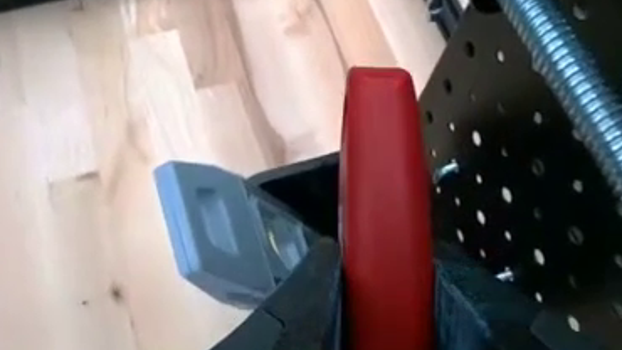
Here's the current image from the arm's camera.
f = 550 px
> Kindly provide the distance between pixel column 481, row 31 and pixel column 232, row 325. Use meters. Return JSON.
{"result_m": 0.276}
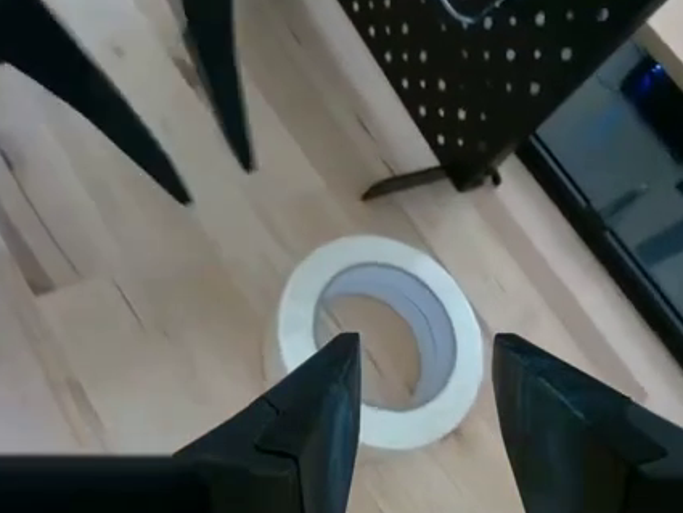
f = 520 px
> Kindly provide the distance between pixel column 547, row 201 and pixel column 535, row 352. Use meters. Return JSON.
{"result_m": 0.358}
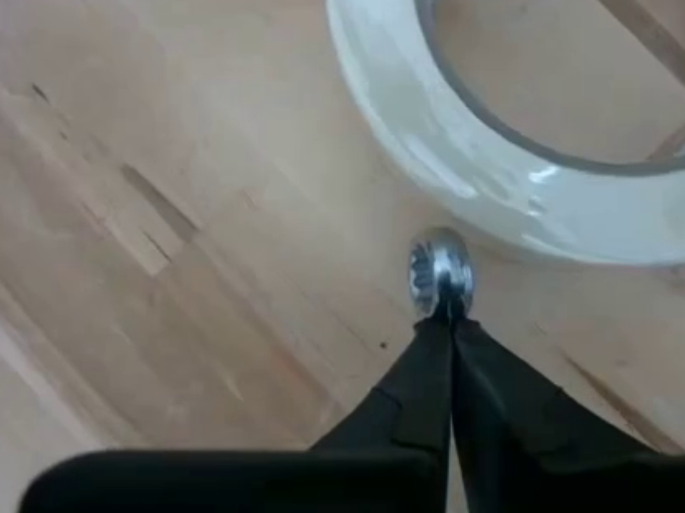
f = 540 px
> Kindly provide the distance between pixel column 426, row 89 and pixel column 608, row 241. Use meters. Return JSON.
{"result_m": 0.042}
